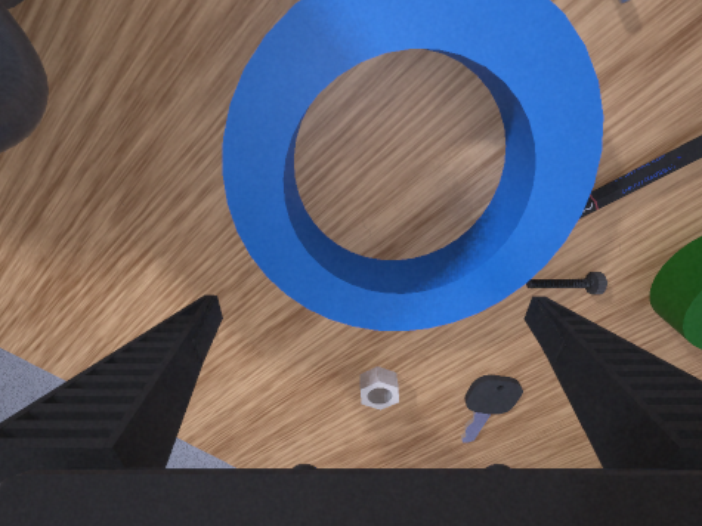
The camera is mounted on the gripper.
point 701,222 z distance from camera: 14.1 cm.
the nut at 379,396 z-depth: 18.7 cm.
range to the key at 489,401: 19.2 cm.
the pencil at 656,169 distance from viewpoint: 12.4 cm.
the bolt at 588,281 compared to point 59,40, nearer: Point 59,40.
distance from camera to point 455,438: 21.5 cm.
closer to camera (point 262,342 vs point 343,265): Point 343,265.
